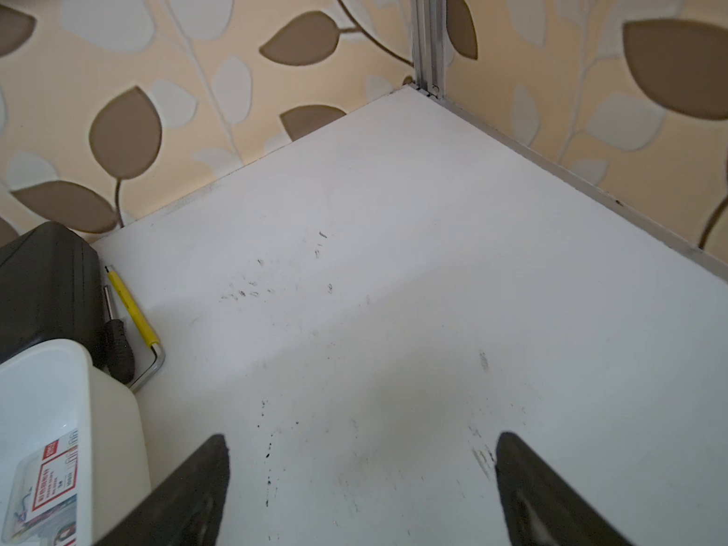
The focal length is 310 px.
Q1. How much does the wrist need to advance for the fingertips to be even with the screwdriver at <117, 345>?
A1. 17 cm

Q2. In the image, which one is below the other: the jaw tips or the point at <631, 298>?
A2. the jaw tips

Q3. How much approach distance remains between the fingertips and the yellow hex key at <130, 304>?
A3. 22 cm

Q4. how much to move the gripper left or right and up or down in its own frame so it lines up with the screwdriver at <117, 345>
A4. left: 23 cm and down: 10 cm

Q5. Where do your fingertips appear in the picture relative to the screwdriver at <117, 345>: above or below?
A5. below

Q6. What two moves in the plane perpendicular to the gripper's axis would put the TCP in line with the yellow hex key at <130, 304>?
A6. left: 24 cm and down: 9 cm

